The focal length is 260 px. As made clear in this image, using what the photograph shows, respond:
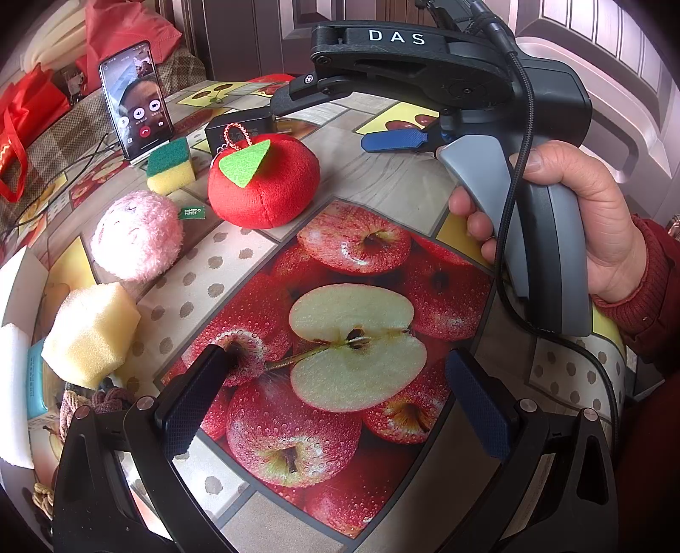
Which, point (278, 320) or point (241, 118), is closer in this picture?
point (278, 320)

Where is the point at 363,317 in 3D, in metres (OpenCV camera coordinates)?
(0.013, 0.018, 0.124)

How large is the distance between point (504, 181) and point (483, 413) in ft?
0.342

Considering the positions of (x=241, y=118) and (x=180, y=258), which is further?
(x=241, y=118)

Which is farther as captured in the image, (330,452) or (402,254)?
(402,254)

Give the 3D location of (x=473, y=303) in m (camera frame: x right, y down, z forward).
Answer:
(0.074, 0.013, 0.128)

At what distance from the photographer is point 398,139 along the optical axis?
191 millimetres

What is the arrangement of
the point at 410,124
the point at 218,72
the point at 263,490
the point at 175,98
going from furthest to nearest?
the point at 218,72 > the point at 175,98 > the point at 410,124 > the point at 263,490

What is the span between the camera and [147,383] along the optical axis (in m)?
0.100

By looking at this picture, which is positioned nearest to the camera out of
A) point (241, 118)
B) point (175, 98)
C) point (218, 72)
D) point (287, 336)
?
point (287, 336)

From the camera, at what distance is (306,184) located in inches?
5.46

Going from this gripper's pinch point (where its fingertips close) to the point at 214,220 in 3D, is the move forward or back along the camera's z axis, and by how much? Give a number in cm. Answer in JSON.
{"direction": "forward", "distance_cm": 3.4}

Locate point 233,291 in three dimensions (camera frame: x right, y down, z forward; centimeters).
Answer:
(-5.5, 0.7, 13.3)

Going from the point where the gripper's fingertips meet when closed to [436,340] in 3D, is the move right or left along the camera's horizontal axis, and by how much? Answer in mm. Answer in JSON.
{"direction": "right", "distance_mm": 48}

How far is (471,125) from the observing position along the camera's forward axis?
0.344 ft

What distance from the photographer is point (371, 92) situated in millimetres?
99

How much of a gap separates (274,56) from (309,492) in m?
0.921

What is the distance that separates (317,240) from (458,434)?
12.7 centimetres

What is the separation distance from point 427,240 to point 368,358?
0.082 meters

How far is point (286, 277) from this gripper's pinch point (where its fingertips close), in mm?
44

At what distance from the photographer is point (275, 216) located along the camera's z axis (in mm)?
137

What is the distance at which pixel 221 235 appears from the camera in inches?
6.17

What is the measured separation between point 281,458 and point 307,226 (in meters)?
0.127

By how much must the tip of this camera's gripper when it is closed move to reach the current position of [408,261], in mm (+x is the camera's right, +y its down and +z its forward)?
(41, -44, 12)

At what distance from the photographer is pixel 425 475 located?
0.267 ft

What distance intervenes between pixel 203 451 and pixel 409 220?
172 mm

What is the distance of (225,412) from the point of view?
9.7 cm
